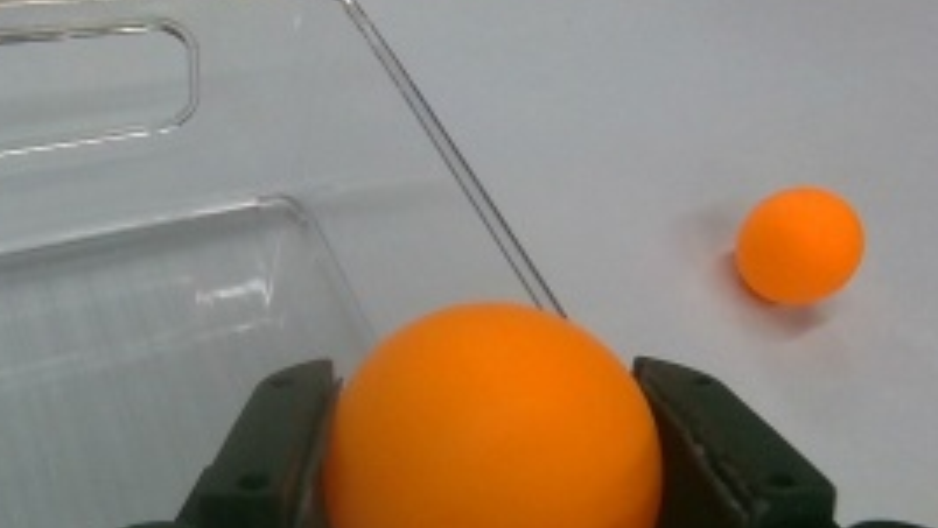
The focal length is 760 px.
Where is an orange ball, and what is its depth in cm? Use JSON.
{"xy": [495, 456], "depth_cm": 6.7}
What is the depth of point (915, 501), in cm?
24.1
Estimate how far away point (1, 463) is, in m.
0.18
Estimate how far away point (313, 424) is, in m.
0.08
